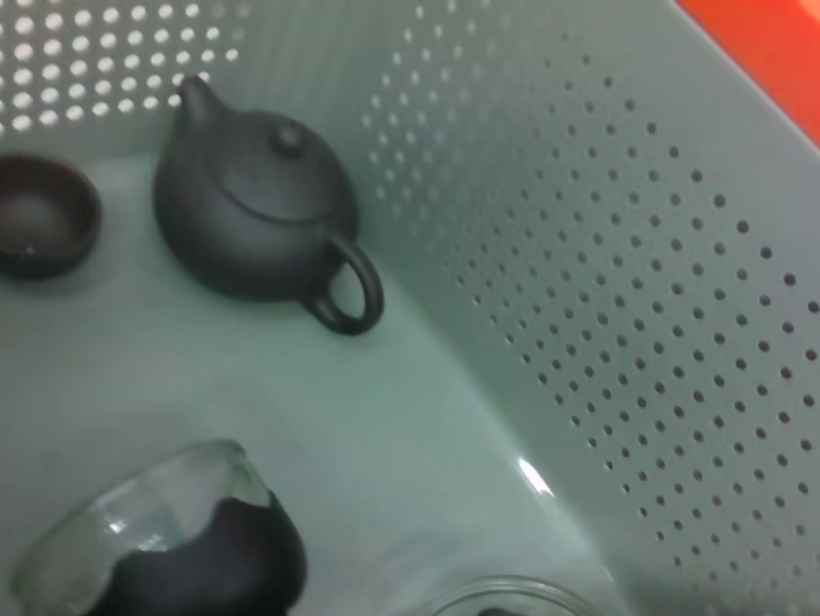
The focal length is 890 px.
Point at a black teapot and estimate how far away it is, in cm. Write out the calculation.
Position in the image: (255, 199)
Endpoints: (161, 162), (366, 255)
Span in the image = sqrt((366 - 161)^2 + (255 - 162)^2) = 225 px
Real span: about 8.4 cm
Depth = focal length * real span / span in the image = 890 * 8.4 / 225 = 33.2 cm
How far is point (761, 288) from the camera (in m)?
0.258
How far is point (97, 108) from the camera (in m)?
0.326
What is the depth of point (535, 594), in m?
0.313
